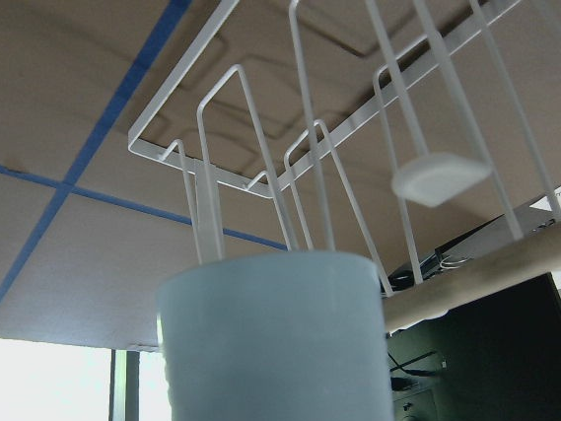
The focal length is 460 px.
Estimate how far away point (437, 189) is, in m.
0.13
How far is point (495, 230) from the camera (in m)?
0.60
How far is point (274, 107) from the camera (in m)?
0.31
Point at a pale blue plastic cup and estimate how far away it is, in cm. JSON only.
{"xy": [274, 364], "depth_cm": 10.8}
